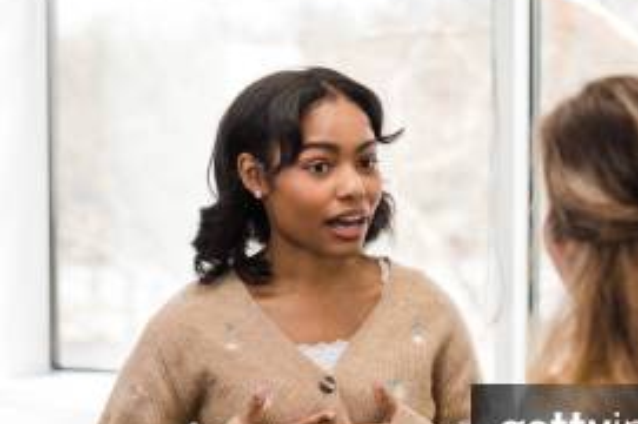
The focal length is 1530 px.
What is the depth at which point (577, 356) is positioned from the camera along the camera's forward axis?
2.95 ft

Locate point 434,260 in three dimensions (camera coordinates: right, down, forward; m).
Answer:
(0.20, 0.08, 2.63)

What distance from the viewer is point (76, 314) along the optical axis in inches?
119

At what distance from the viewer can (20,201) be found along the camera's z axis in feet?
9.86

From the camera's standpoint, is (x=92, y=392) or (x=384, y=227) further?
(x=92, y=392)

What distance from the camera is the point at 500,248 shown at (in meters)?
2.49

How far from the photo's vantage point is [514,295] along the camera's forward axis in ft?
8.14

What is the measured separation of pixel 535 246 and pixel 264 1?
2.25 ft

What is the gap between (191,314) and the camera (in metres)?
1.58

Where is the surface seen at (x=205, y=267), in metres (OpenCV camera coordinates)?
(-0.12, 0.06, 1.64)

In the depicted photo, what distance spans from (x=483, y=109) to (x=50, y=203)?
0.94 m

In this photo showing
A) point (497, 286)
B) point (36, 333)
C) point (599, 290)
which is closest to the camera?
point (599, 290)

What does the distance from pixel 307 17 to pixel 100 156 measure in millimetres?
528

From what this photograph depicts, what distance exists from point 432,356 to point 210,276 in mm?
248

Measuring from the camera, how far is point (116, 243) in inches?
117

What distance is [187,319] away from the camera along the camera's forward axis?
157cm

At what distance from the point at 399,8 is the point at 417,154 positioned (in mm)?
252

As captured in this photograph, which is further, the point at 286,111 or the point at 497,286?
the point at 497,286

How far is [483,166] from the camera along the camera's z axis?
2584mm

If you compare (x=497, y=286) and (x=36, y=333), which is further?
(x=36, y=333)

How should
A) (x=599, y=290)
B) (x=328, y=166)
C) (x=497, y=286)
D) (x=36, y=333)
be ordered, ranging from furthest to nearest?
(x=36, y=333) > (x=497, y=286) > (x=328, y=166) > (x=599, y=290)

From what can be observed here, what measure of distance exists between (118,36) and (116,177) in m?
0.27

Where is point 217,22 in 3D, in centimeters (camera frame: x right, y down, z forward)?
(-19, -35, 283)
